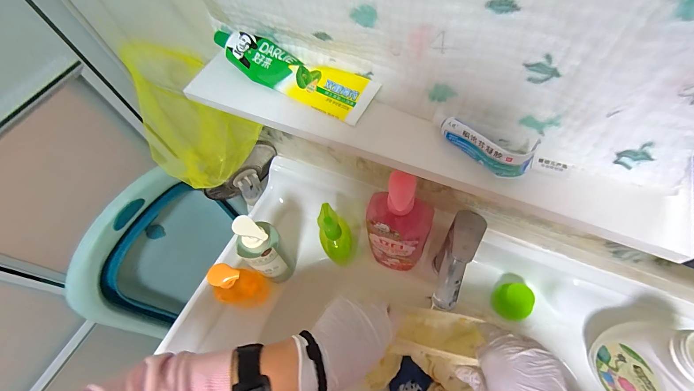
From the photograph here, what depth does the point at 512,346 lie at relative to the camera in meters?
0.352

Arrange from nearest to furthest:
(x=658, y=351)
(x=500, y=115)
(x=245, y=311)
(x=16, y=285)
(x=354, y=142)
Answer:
(x=500, y=115), (x=354, y=142), (x=658, y=351), (x=245, y=311), (x=16, y=285)

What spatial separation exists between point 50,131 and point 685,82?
93.2cm

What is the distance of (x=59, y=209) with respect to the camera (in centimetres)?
78.2

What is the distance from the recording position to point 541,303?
1.798 feet

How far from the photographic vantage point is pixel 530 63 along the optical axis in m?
0.251

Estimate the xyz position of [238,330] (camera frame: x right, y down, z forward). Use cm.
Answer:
(-20.2, 25.1, 58.6)

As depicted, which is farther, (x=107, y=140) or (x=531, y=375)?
(x=107, y=140)

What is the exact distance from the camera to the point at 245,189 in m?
0.636

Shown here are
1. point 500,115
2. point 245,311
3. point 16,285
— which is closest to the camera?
point 500,115

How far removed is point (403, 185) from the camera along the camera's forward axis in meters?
0.380

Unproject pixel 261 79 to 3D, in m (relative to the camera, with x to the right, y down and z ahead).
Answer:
(-0.098, -0.131, 0.357)

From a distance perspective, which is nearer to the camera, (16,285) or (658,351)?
(658,351)

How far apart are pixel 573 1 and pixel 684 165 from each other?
0.158 meters

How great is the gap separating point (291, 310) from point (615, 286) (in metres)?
0.544

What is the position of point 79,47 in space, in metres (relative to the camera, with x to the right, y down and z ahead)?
(-0.500, -0.276, 0.588)

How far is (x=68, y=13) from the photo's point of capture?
555mm

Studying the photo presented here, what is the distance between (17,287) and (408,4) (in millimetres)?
906

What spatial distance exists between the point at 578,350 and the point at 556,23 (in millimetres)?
529

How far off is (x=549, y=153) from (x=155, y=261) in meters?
1.013

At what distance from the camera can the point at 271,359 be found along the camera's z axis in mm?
309

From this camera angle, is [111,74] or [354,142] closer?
[354,142]

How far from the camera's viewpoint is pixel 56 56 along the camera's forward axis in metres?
0.704
